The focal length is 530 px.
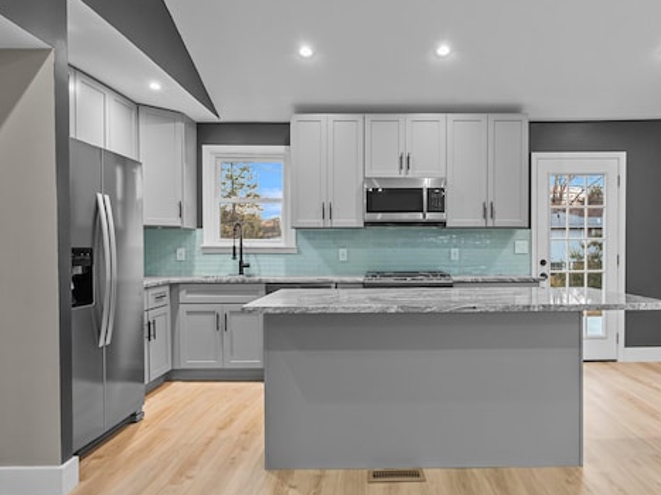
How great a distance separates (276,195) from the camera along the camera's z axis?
540cm

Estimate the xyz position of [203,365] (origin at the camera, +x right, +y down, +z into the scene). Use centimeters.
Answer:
(-111, 104, 475)

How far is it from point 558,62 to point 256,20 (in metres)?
2.44

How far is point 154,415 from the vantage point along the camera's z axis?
153 inches

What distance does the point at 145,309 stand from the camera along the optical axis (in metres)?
4.27

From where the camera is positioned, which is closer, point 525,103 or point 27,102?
point 27,102

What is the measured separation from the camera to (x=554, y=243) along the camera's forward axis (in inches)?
202

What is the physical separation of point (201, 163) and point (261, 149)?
60cm

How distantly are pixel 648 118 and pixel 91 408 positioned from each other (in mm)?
5345

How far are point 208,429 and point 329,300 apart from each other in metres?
1.45

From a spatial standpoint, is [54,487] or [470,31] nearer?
[54,487]

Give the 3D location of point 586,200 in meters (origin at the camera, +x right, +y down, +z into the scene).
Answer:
(2.54, -0.47, 5.11)

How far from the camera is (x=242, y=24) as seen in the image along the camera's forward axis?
4.08 meters

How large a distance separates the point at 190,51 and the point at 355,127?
1508 mm

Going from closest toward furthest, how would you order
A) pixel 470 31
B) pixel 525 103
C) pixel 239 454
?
pixel 239 454, pixel 470 31, pixel 525 103

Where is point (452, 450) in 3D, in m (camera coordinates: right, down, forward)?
(0.64, 1.06, 2.72)

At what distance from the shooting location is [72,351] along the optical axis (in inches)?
113

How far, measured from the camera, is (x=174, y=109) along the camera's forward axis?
496 centimetres

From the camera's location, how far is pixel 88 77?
4.04 metres

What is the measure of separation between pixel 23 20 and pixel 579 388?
3.13 meters

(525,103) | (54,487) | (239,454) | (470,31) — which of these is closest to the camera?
(54,487)

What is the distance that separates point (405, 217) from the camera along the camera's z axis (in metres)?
4.80
